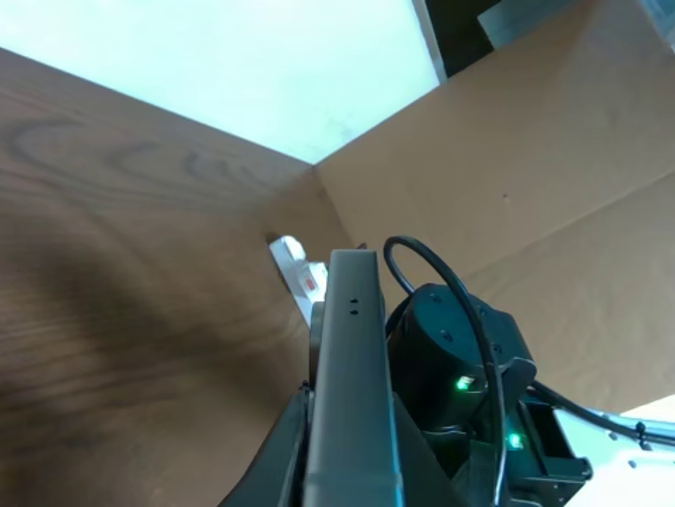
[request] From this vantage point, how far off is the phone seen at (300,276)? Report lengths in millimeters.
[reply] 698 millimeters
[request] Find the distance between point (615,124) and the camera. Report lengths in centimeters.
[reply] 91.3 centimeters
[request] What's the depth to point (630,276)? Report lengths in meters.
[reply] 0.902 meters
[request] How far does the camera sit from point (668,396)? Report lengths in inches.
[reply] 34.5 inches
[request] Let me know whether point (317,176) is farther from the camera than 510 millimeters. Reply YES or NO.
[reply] YES
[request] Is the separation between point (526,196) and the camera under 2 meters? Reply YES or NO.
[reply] YES
